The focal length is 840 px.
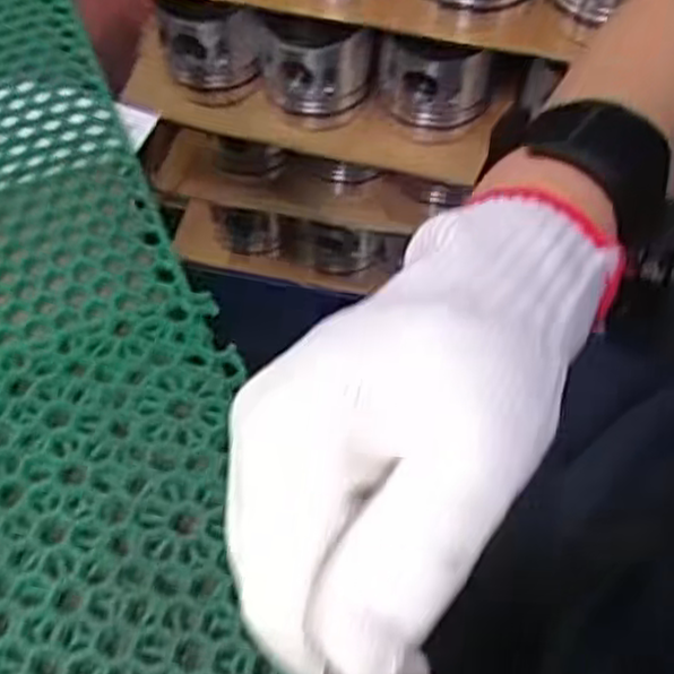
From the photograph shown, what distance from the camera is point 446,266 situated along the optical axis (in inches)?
8.31

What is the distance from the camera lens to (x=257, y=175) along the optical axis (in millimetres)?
889

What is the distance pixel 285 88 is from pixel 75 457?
558 millimetres

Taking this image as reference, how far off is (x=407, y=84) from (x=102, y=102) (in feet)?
1.340

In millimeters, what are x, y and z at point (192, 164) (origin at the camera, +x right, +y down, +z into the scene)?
(-158, -186, 915)

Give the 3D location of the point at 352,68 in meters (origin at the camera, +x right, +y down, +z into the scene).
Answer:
(0.011, -0.230, 0.742)

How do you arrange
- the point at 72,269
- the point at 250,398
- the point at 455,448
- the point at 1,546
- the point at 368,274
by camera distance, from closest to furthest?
the point at 455,448 < the point at 250,398 < the point at 1,546 < the point at 72,269 < the point at 368,274

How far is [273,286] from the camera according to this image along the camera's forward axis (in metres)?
0.976

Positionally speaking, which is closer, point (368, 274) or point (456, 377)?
point (456, 377)

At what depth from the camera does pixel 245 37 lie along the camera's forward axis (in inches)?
28.82

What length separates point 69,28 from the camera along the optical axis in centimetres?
41.6

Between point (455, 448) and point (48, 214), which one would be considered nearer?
point (455, 448)

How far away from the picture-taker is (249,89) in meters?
0.780

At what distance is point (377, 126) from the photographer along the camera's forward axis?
2.578 ft

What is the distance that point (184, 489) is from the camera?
27.5 centimetres

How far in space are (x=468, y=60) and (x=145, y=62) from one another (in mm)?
325

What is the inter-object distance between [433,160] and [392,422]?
2.095 ft

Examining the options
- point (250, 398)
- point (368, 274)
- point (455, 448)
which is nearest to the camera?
point (455, 448)

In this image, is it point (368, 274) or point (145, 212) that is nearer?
point (145, 212)

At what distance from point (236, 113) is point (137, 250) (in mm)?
492

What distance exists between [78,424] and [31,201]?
0.370ft

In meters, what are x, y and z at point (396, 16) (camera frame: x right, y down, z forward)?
(0.045, -0.251, 0.684)

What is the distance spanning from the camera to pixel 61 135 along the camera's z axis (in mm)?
373
